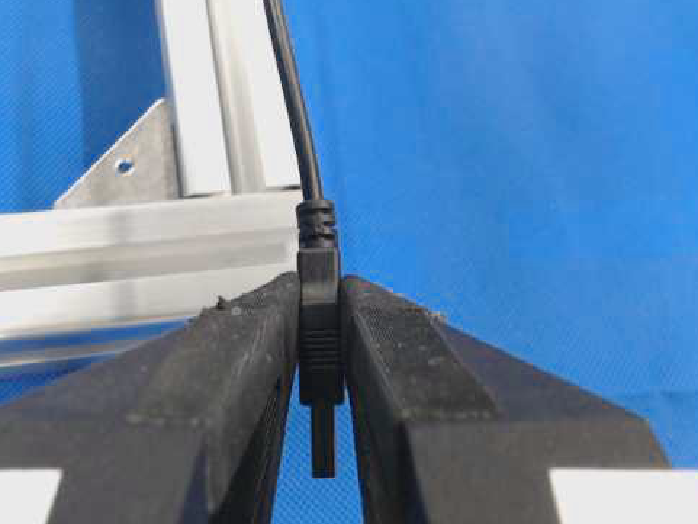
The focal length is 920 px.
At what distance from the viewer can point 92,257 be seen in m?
0.208

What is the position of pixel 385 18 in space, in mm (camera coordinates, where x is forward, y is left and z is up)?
(279, -11, 73)

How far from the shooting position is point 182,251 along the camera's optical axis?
0.212 metres

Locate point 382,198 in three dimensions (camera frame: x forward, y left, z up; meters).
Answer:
(0.255, -0.009, 0.018)

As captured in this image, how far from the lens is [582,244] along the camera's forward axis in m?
0.261

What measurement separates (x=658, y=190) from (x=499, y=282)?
60mm

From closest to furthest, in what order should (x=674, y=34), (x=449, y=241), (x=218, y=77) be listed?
1. (x=218, y=77)
2. (x=449, y=241)
3. (x=674, y=34)

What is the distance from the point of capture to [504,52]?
0.283 m

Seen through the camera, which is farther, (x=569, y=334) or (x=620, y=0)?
(x=620, y=0)

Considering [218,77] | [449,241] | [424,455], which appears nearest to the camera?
[424,455]

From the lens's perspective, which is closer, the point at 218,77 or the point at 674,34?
the point at 218,77

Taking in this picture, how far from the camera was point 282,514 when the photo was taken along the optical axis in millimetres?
217

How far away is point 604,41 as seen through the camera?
0.292 meters

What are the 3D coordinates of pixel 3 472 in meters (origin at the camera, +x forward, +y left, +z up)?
(0.068, 0.026, -0.016)

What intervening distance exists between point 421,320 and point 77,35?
0.176 metres

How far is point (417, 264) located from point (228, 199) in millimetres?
60

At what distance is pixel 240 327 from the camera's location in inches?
4.52

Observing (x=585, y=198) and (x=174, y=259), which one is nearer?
(x=174, y=259)

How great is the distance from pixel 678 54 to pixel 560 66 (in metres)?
0.041

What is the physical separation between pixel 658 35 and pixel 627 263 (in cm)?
8.3

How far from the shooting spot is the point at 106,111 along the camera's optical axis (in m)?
0.249

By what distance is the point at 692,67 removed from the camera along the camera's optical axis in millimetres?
294
